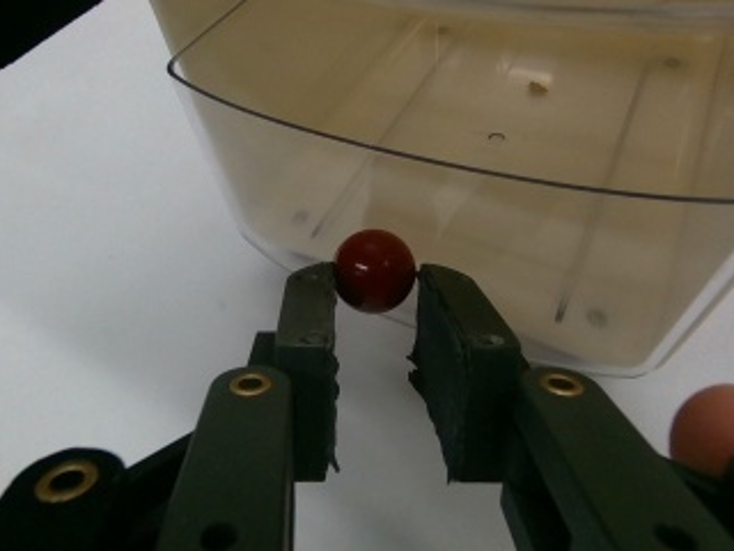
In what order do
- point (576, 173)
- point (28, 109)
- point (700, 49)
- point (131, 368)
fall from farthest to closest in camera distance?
1. point (28, 109)
2. point (700, 49)
3. point (576, 173)
4. point (131, 368)

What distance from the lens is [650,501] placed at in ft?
0.169

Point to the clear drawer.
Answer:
(654, 173)

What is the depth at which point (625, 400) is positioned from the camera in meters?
0.141

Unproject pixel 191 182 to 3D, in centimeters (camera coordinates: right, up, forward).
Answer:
(-7.6, 4.0, 21.0)

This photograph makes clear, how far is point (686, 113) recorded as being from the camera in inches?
8.08

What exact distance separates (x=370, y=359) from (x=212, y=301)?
0.061 metres

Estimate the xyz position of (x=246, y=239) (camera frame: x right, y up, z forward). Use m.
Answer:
(-0.046, 0.014, 0.188)

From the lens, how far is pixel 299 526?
0.421 ft

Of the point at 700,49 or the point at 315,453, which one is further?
the point at 700,49

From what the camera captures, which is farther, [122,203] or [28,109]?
[28,109]

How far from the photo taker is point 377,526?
12.7cm

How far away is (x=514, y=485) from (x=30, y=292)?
18.7 cm

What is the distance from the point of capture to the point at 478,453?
0.077 meters

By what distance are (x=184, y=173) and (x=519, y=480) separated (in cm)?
19.1

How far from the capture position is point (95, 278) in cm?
18.3

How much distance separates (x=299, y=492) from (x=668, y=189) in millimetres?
162

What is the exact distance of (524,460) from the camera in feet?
0.234
